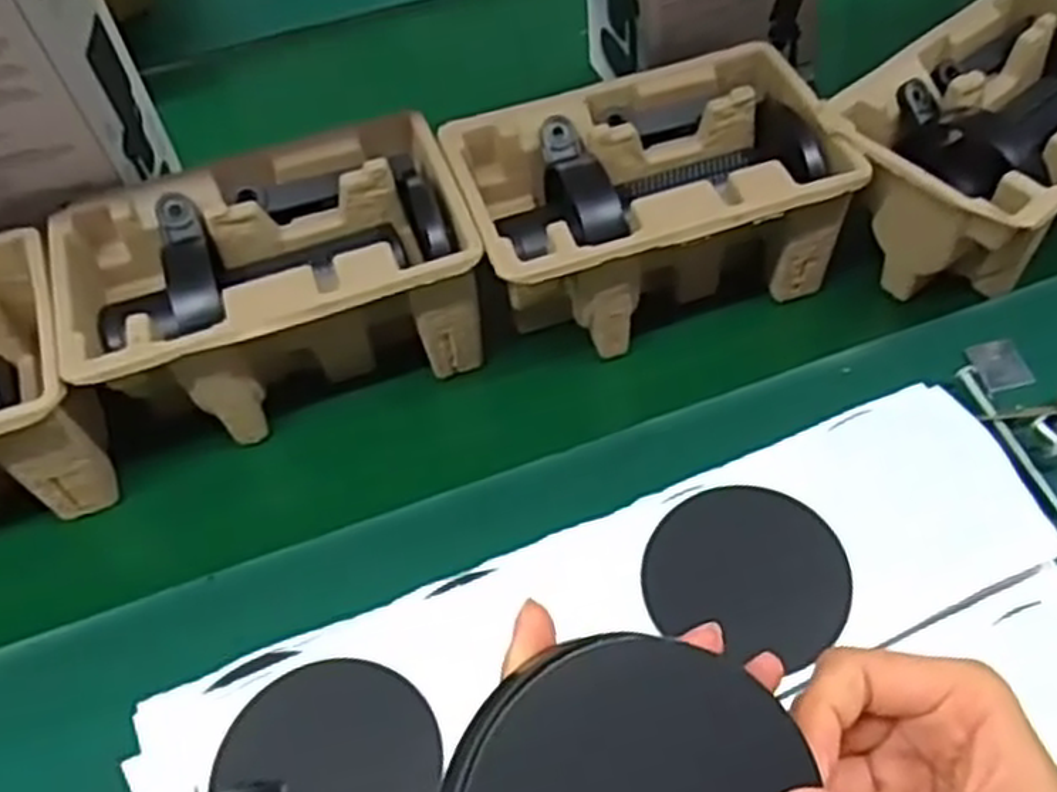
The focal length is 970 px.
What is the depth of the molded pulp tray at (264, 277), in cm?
58.4
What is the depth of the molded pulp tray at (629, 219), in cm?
61.4
